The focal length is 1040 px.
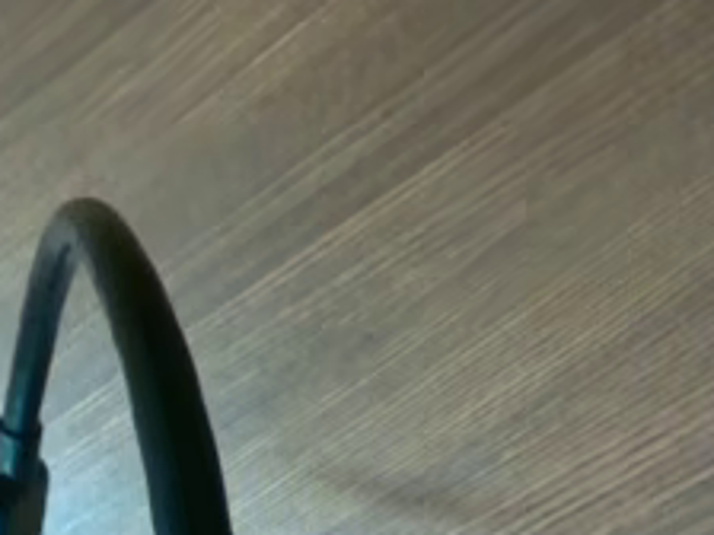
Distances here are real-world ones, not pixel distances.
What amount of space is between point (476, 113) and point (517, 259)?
53 mm

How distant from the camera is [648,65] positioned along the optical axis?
35.1 centimetres

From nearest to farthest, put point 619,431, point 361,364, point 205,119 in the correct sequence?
point 619,431 < point 361,364 < point 205,119

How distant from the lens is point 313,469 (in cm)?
37.4

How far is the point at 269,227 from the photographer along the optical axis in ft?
1.268

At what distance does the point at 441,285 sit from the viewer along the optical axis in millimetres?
365

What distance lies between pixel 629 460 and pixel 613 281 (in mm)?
57

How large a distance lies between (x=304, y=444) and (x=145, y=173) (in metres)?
0.123

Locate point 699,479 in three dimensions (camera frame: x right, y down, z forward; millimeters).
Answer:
(105, 66, 337)

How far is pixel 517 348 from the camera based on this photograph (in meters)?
0.356

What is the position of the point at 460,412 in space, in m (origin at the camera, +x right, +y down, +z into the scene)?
(0.034, 0.050, 0.360)

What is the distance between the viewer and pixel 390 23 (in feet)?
1.240

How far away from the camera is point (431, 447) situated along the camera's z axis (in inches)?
14.26

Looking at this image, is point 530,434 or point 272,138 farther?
point 272,138

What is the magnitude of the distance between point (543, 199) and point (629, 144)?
32 mm

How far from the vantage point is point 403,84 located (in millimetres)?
375

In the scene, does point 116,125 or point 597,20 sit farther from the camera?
point 116,125

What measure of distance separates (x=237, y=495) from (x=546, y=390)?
119 millimetres

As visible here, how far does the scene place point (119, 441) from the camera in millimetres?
399

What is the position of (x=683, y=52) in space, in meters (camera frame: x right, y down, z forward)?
(0.102, -0.068, 0.348)

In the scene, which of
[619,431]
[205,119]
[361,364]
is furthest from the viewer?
[205,119]

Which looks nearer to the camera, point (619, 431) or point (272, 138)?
point (619, 431)

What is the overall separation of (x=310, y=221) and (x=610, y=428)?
0.409 ft
